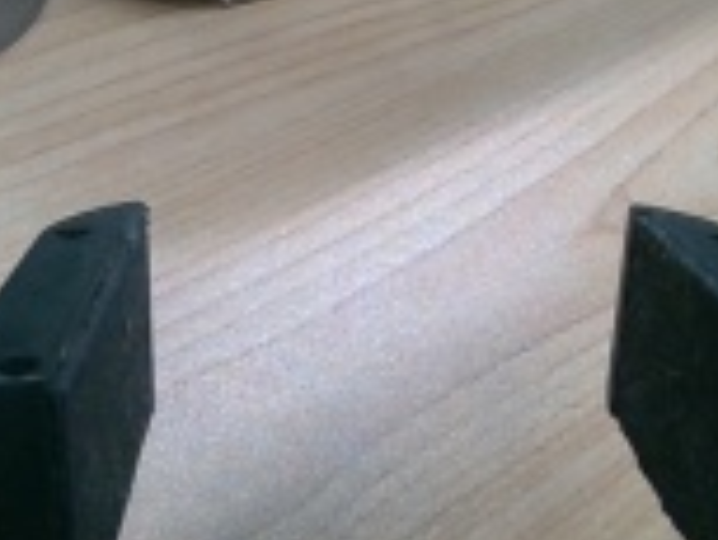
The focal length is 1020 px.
What's the distance to pixel (527,509) from the camera position?
(A) 62 mm (B) 132 mm
Answer: (B) 132 mm
distance camera pixel (236,7)
(A) 178 mm (B) 113 mm
Answer: (A) 178 mm
Does pixel (265,72) lie farther from the camera than pixel (687,312)?
(A) Yes (B) No
Answer: (A) Yes
Guess how far pixel (710,129) is from the lens.
(A) 82 mm (B) 181 mm (C) 122 mm (D) 55 mm
Answer: (B) 181 mm
Please tell me the depth of pixel (255,260) as seen from the camera.
(A) 85 mm (B) 253 mm (C) 438 mm (D) 147 mm
Answer: (D) 147 mm
Let me check the distance from pixel (236,7) to pixel (527,509).
(A) 453 mm (B) 970 mm (C) 212 mm (D) 99 mm
Answer: (D) 99 mm
depth of pixel (91,44)
(A) 90 mm (B) 166 mm (C) 49 mm
Answer: (B) 166 mm
